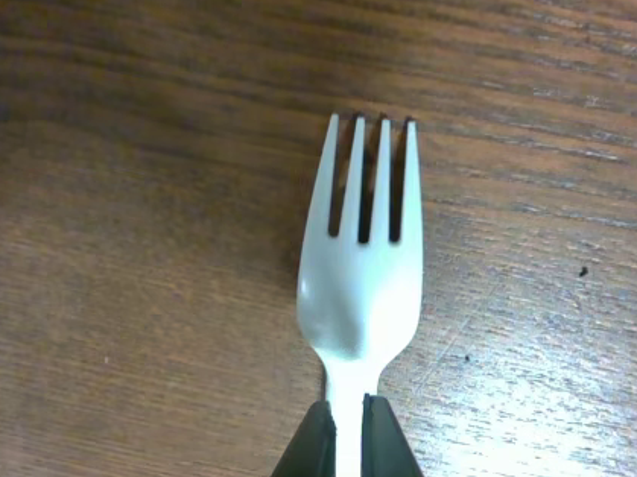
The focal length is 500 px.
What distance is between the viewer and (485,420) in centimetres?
12.0

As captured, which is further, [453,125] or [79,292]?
[79,292]

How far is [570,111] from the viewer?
9.5cm

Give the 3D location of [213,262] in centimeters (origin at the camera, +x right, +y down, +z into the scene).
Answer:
(-2.4, 0.6, 11.6)

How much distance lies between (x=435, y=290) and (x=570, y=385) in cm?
4.0

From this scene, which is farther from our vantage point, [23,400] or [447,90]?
[23,400]

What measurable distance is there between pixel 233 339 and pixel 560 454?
0.087 metres

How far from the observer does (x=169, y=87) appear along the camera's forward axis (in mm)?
104

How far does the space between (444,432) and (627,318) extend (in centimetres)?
5.1

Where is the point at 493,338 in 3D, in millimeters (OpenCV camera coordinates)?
(41, 23, 112)

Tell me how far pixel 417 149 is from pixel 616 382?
73 millimetres

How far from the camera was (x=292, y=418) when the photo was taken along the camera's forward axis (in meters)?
0.127

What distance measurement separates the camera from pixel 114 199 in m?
0.114

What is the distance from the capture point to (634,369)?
0.110 m

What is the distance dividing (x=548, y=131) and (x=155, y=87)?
0.081 meters

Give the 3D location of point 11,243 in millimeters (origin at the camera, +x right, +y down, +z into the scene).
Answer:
(-74, 1, 121)

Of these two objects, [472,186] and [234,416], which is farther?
[234,416]

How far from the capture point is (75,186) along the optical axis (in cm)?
11.4

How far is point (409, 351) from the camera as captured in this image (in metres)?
0.116

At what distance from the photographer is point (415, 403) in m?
0.121

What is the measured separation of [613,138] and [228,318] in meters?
0.092
